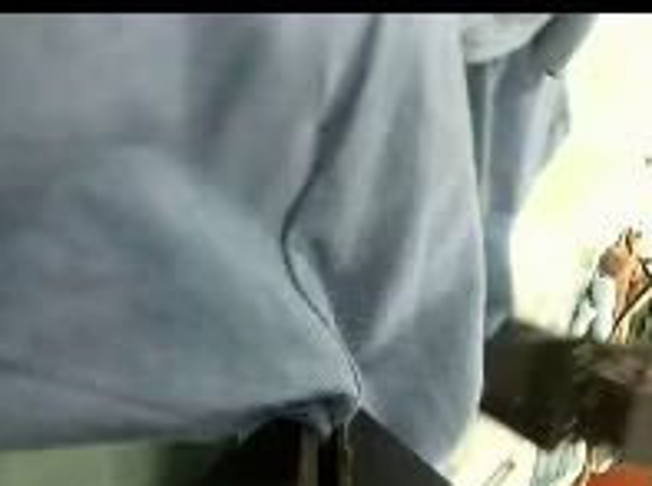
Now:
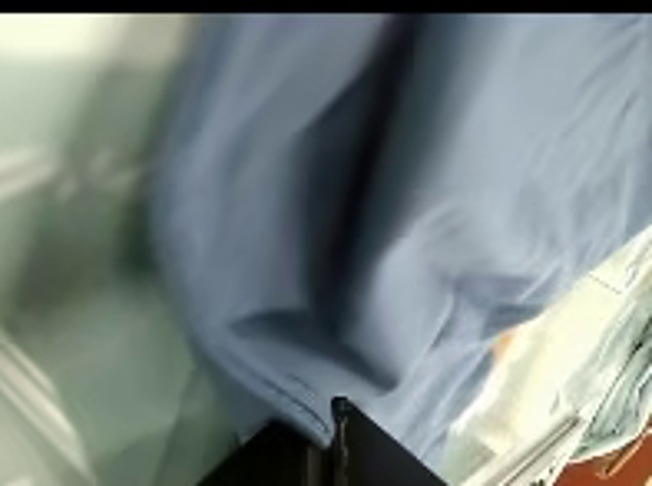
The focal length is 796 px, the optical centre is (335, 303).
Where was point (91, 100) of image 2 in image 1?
out of view
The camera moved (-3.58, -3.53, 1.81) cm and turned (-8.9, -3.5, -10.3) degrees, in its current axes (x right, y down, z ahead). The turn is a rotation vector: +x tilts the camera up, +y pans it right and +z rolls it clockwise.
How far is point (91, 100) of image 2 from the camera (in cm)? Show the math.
In image 1: out of view, so can't triangulate
Depth ≈ 13.2 cm
